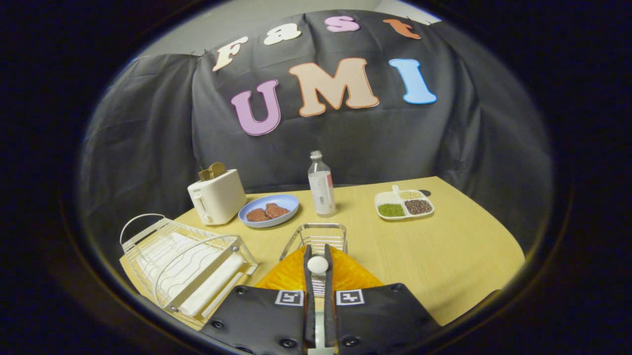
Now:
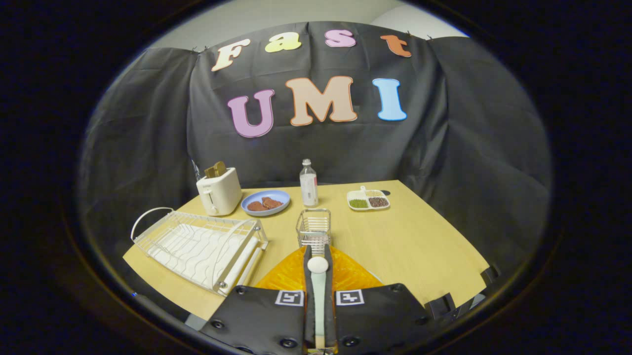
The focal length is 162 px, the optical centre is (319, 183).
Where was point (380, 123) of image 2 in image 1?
[408, 107]
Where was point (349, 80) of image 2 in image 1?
[362, 61]
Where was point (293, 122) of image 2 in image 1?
[303, 112]
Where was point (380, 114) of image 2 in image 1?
[406, 97]
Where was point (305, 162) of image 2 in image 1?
[314, 155]
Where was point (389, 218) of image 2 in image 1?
[434, 229]
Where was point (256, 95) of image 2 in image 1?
[258, 88]
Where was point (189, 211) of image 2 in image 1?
[189, 219]
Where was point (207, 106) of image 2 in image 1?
[211, 106]
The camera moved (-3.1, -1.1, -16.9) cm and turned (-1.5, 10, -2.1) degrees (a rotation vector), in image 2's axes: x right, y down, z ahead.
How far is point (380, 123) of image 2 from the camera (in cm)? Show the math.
Same point in image 1: (408, 107)
Lens distortion: too large to triangulate
Estimated depth ≈ 75.7 cm
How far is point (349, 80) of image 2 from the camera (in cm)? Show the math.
Same point in image 1: (362, 61)
Lens distortion: too large to triangulate
Estimated depth ≈ 68.8 cm
